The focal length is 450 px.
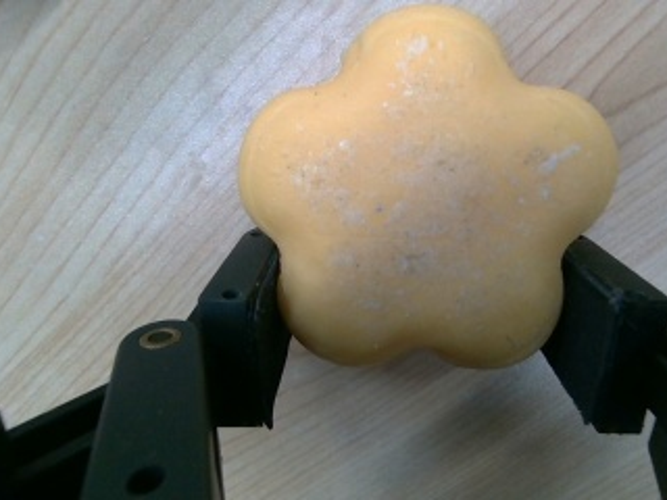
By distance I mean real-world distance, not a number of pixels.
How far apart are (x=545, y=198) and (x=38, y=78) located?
0.381ft

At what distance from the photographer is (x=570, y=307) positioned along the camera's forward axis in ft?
0.249

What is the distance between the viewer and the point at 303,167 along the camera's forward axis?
0.229ft

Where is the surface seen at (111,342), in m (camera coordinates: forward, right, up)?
(0.126, -0.059, -0.025)

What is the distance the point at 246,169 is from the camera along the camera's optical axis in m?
0.075

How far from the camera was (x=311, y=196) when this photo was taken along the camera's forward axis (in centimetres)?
7.0

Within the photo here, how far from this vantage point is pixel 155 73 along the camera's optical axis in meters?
0.107

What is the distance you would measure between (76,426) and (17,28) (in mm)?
94

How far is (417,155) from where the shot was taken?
0.219ft

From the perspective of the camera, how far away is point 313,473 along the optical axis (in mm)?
126

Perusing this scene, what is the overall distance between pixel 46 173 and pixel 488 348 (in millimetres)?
112

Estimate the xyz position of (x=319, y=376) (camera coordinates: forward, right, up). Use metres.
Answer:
(0.118, -0.003, -0.033)

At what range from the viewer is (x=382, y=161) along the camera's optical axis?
68 mm

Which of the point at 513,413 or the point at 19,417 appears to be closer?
the point at 513,413

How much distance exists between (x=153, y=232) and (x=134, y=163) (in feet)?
0.056

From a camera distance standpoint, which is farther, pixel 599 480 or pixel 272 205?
pixel 599 480

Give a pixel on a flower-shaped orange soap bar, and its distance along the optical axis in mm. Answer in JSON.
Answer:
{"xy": [428, 188], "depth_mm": 67}

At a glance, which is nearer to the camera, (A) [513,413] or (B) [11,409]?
(A) [513,413]
